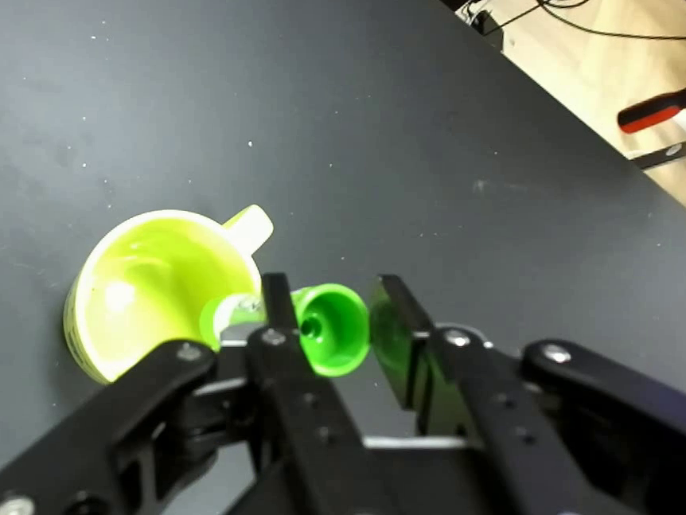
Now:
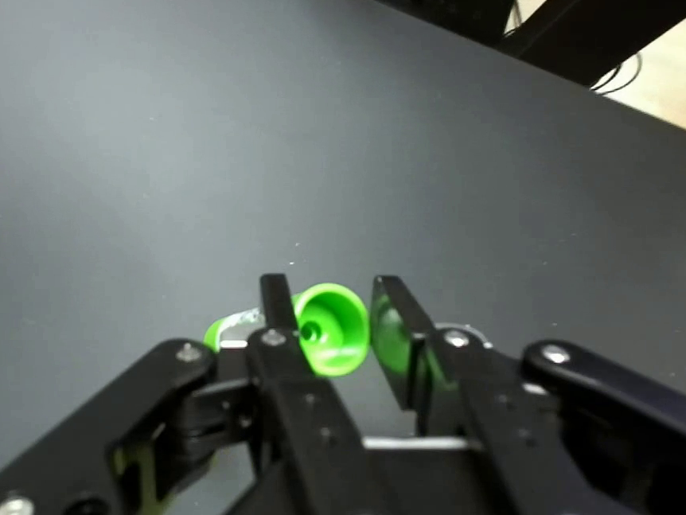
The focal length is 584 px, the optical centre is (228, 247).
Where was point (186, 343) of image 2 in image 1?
on the gripper
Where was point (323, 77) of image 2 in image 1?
out of view
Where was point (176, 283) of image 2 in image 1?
out of view
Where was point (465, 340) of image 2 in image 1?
on the gripper
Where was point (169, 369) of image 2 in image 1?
on the gripper
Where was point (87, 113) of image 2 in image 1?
out of view
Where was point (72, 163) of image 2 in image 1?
out of view
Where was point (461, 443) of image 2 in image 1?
on the gripper
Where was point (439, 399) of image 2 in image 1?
on the gripper
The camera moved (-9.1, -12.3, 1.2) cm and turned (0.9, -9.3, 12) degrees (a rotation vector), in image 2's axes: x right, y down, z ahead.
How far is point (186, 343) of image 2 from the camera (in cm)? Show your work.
Match in image 1: it moves with the camera, so can't triangulate
Depth: about 12.2 cm
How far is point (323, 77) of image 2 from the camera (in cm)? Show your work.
Match in image 1: out of view, so can't triangulate
Depth: about 40.8 cm
